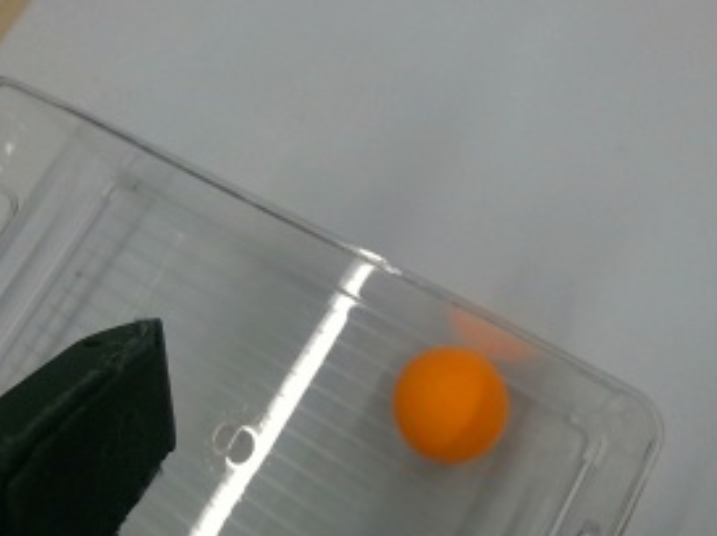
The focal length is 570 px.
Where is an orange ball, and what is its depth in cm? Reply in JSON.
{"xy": [450, 392], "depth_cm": 18.7}
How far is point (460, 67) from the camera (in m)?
0.27
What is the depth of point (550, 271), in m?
0.23
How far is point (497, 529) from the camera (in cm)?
21.5
